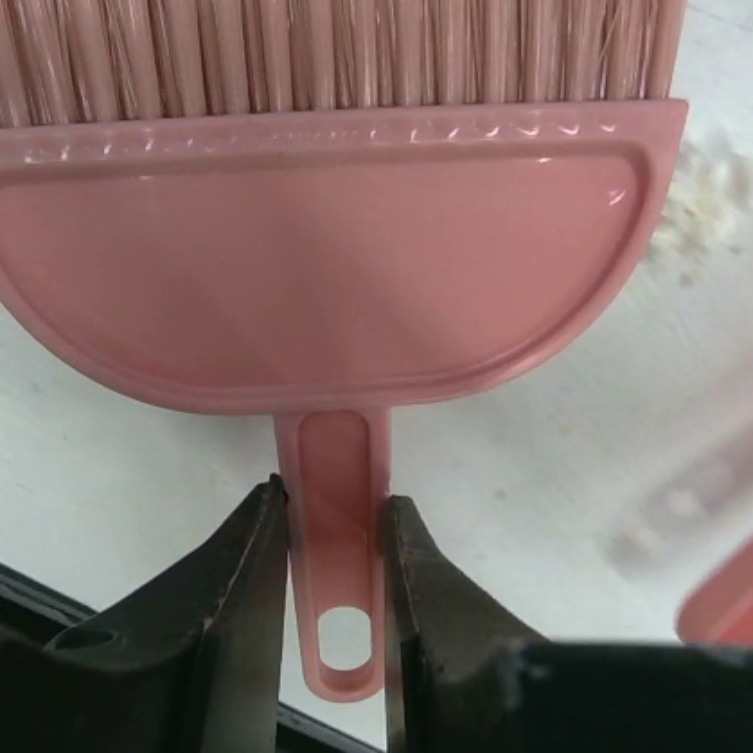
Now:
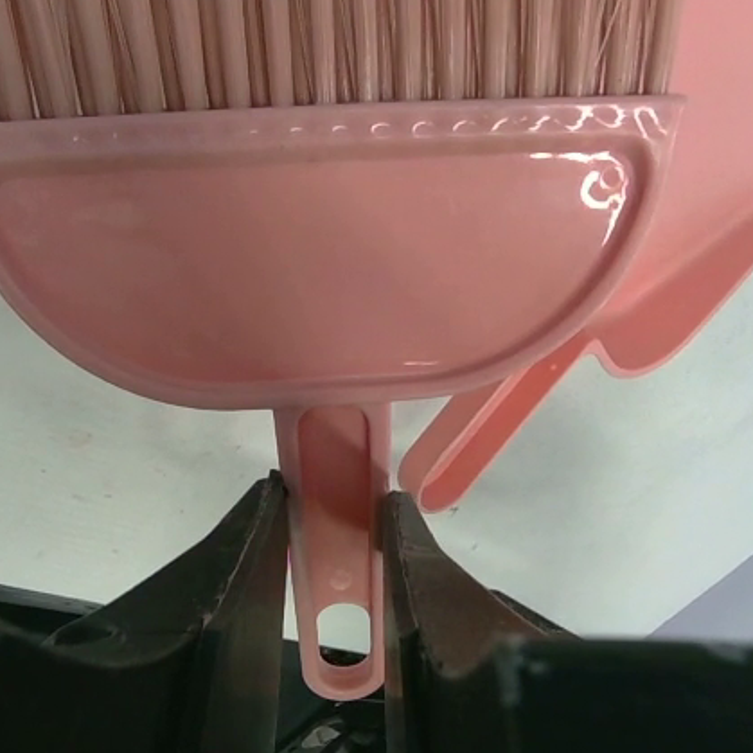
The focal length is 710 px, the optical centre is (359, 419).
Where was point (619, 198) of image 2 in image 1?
moved
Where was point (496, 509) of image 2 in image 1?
hidden
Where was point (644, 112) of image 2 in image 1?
moved
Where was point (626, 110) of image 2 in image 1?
moved
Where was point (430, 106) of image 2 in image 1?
moved
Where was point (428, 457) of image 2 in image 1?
[720, 602]
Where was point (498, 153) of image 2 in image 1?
moved
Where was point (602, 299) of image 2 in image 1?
moved
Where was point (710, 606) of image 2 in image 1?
out of view
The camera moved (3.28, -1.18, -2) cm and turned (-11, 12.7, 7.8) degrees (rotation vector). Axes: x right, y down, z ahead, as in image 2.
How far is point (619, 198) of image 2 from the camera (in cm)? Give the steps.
In image 1: it moved, so can't triangulate
Depth ≈ 11.7 cm
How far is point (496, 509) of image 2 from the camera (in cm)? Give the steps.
In image 1: hidden, so can't triangulate
Depth ≈ 36.0 cm
